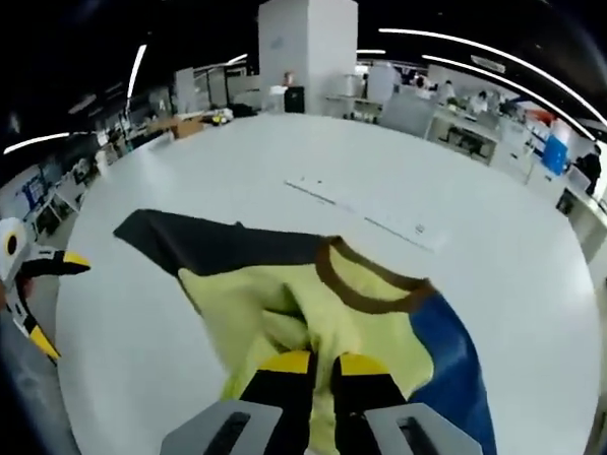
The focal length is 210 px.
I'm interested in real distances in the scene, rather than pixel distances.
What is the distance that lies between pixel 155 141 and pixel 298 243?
1.551 metres

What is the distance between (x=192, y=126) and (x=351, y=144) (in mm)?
905

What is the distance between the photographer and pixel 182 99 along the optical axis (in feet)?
13.871

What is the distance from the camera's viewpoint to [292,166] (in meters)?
0.470

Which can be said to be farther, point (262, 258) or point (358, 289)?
point (262, 258)

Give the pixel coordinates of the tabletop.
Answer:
(410, 183)

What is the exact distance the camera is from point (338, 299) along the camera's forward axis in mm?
194

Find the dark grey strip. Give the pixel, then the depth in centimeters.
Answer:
(181, 239), 29.2 centimeters

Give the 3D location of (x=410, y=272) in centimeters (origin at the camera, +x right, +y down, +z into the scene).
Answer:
(12.3, 5.0, 22.3)

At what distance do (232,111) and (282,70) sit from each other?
1.881m

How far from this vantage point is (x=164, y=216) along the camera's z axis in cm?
35.2

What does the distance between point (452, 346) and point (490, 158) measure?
2158 mm

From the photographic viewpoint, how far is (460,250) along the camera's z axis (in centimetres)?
24.3

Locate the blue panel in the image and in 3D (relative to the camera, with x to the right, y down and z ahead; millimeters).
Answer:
(450, 355), at (131, 112, 133)

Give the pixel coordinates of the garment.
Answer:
(288, 305)

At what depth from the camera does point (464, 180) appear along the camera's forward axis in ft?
1.369

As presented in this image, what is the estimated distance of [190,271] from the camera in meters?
0.230

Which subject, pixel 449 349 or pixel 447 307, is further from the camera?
pixel 447 307

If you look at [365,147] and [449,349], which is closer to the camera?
[449,349]

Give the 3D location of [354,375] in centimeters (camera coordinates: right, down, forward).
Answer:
(2.1, 6.3, 7.5)

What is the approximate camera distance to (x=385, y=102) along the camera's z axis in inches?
73.30
